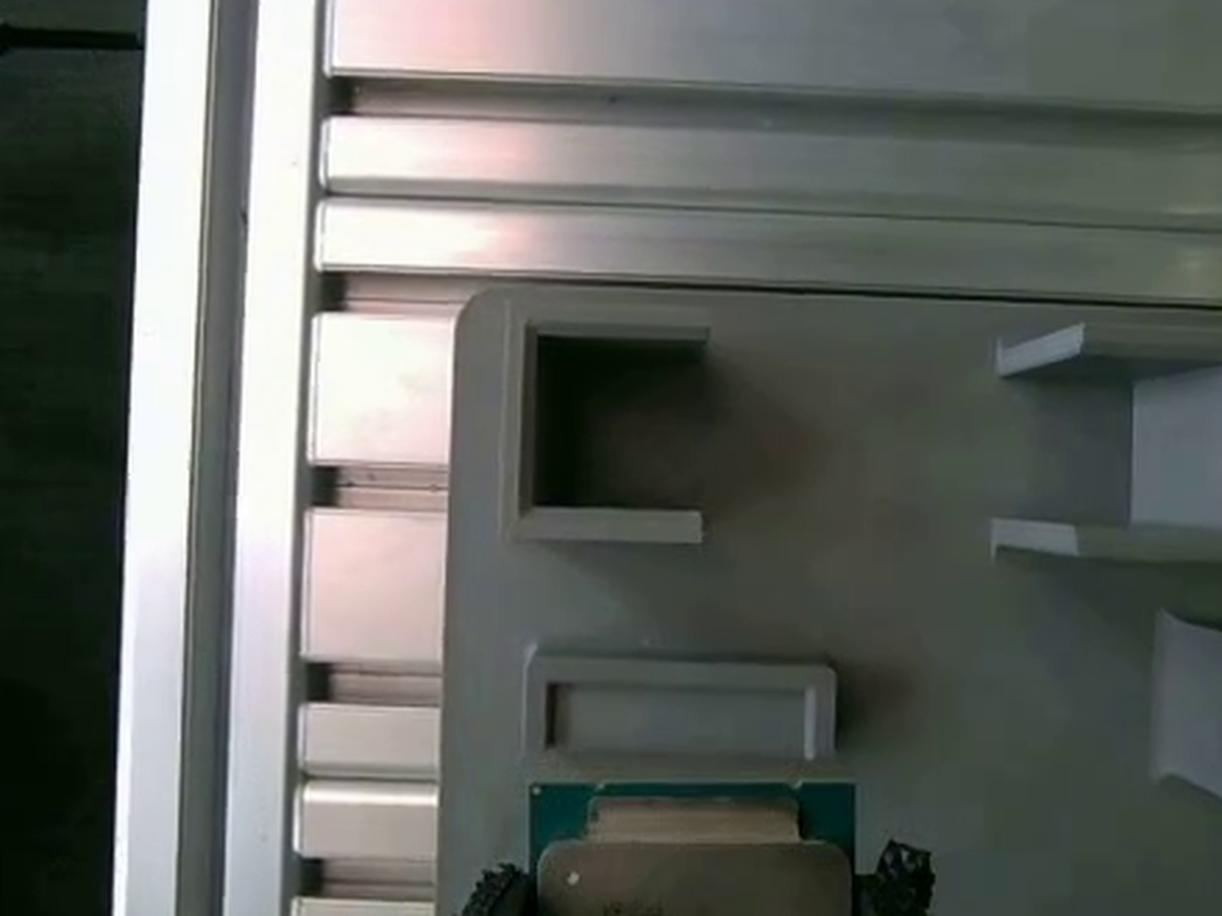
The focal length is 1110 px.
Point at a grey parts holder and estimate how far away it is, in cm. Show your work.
Position in the image: (1187, 435)
Opposite edges: (1131, 561), (1139, 327)
Apparent size = sqrt((1139 - 1131)**2 + (561 - 327)**2) = 234 px
Real size ~ 3.9 cm
Depth = focal length * real size / apparent size = 1110 * 3.9 / 234 = 18.5 cm
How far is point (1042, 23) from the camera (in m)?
0.224
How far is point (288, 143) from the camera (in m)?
0.225
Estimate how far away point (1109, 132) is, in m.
0.226
